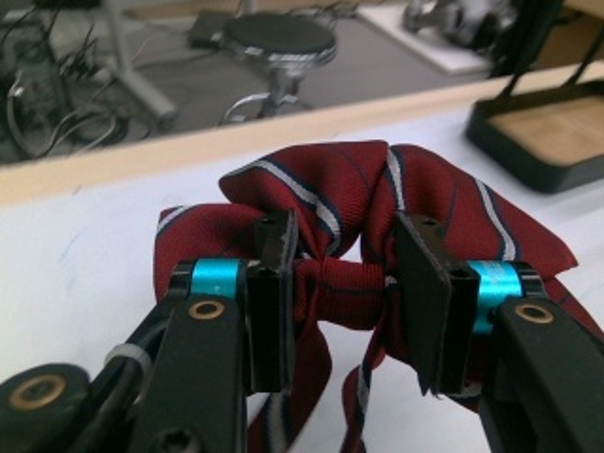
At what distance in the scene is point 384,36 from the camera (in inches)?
93.64

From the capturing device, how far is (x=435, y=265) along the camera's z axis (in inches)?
2.96

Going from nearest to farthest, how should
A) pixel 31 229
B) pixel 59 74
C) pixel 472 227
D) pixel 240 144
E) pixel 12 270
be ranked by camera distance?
1. pixel 472 227
2. pixel 12 270
3. pixel 31 229
4. pixel 240 144
5. pixel 59 74

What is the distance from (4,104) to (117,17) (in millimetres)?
515

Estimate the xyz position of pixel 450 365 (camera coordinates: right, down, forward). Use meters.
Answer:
(0.028, 0.026, 0.076)

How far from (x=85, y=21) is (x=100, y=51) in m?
0.47

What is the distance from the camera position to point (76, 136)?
136.5 cm

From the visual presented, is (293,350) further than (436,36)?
No

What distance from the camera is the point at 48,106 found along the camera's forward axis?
1346 mm

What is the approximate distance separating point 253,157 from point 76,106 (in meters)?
1.46

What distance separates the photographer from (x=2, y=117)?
1.16 metres

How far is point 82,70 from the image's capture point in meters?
1.65

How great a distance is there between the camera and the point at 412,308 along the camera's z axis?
8.5 cm

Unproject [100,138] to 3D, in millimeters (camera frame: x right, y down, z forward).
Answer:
(-678, -296, 1376)

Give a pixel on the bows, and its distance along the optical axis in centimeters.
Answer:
[321,193], 10.1 centimeters

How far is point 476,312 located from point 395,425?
0.12 metres

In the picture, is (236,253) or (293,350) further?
(236,253)

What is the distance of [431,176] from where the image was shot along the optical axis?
104 mm
